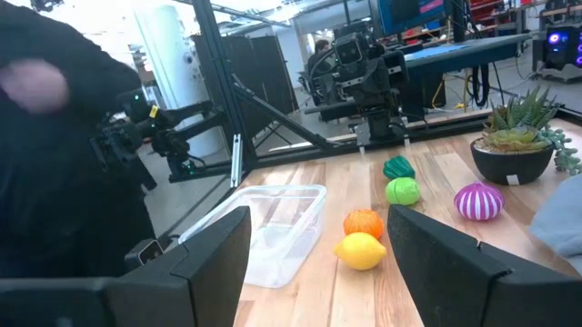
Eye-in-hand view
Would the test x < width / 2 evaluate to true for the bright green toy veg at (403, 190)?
no

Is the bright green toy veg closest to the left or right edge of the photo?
right

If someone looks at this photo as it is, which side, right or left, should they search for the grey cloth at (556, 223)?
right

